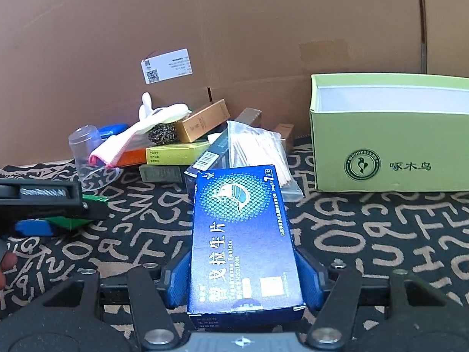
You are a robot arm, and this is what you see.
What's the depth of the blue tablet box at pixel [242, 240] in this frame? Measure in inches.
5.4 inches.
4 inches wide hole, the blue tablet box at pixel [242, 240] pass or not
Yep.
Camera-to-light green open box at pixel [421, 135] range? Measure in inches.
8.8 inches.
